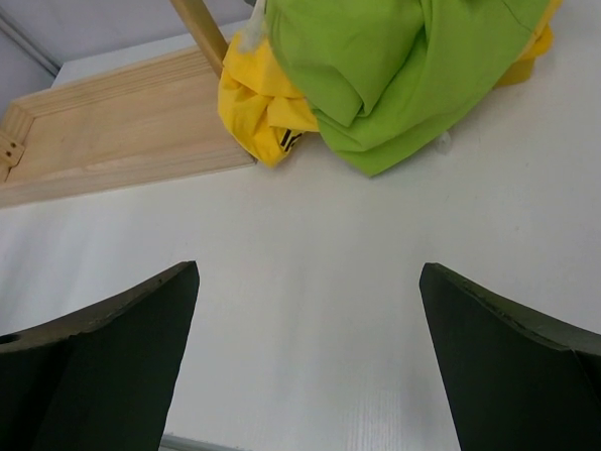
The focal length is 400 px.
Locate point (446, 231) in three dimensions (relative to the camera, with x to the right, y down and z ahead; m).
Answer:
(0.162, 0.004, 0.432)

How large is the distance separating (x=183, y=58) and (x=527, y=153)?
56.4cm

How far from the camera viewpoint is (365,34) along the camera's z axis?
1.119ft

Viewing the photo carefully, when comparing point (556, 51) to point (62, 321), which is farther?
point (556, 51)

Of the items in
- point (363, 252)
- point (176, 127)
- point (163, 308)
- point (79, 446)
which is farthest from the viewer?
point (176, 127)

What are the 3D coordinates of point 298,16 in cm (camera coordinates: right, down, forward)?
(-0.2, -18.3, 33.5)

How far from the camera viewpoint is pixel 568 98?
17.73 inches

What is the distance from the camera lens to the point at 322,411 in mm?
402

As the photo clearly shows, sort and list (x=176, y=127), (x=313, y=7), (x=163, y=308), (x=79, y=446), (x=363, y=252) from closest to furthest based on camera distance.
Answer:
(x=79, y=446) < (x=163, y=308) < (x=313, y=7) < (x=363, y=252) < (x=176, y=127)

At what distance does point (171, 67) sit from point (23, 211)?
1.180 feet

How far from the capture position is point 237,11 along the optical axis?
734 millimetres

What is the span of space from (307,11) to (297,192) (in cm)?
22.7

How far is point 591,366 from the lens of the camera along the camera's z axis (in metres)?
0.062

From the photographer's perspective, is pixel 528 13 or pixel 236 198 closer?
pixel 528 13

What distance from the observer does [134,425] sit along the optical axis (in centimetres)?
10.0

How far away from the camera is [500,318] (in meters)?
0.091

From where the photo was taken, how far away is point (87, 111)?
735 millimetres

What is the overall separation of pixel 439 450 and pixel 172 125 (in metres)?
0.578

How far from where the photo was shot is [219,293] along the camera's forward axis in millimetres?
493

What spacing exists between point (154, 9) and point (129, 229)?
1.518 feet

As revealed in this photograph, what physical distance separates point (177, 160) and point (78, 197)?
0.207 metres

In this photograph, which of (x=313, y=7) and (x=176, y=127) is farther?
(x=176, y=127)

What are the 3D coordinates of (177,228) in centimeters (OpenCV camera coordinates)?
(-17.3, 0.0, 55.4)
